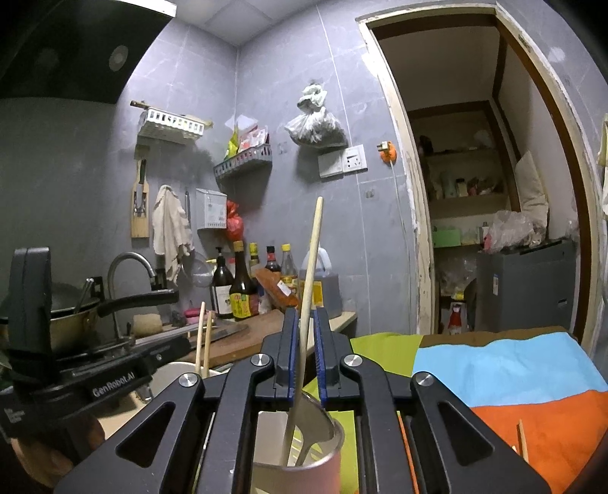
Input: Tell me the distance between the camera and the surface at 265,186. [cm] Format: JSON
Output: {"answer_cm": 93.5}
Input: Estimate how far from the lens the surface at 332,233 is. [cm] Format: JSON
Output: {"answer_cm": 78.2}
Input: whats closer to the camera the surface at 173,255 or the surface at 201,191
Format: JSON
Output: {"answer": "surface at 173,255"}
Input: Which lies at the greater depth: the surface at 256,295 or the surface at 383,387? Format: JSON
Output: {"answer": "surface at 256,295"}
